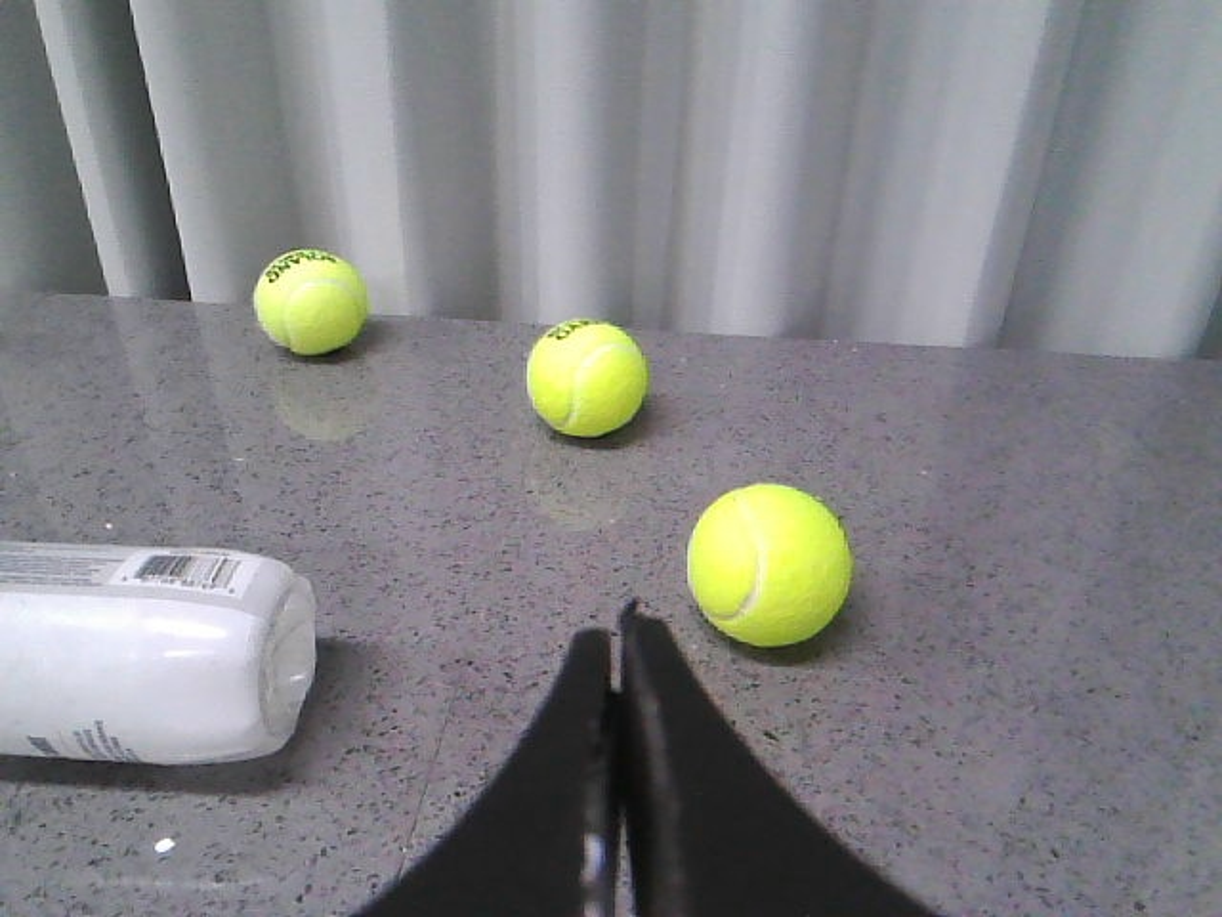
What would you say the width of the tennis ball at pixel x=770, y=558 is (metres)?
0.066 m
